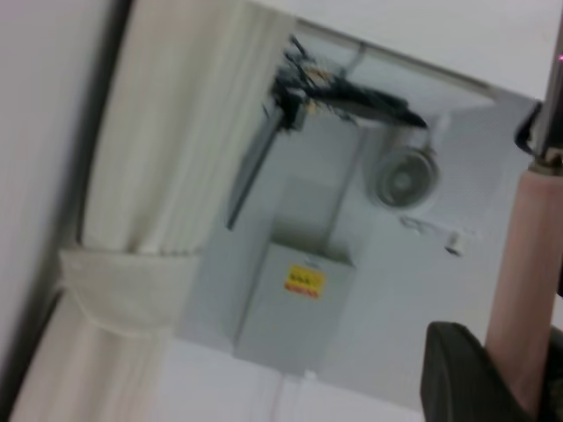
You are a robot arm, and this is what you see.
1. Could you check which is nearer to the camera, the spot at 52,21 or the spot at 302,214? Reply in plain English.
The spot at 52,21 is nearer the lens.
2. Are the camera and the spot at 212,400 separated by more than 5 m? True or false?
false
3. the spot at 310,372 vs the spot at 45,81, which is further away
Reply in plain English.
I'd go with the spot at 310,372.
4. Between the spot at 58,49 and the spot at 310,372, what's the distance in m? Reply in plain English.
It's about 2.24 m.
